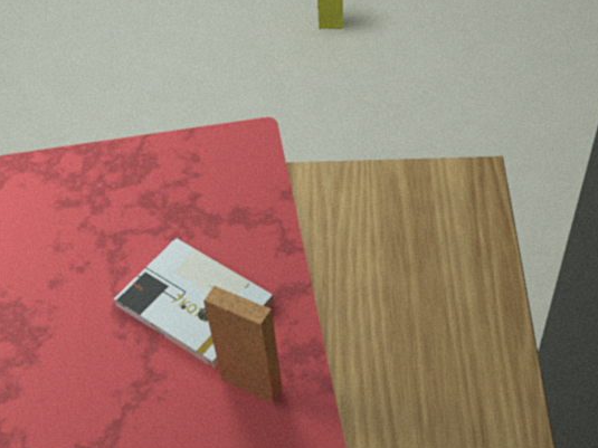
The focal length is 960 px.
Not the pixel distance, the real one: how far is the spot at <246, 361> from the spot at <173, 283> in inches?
7.1 inches

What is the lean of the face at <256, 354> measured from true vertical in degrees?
0 deg

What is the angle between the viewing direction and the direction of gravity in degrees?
39 deg

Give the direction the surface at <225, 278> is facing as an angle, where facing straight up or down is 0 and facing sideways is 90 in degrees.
0 deg

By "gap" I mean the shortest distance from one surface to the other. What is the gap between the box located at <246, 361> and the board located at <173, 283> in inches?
0.6 inches

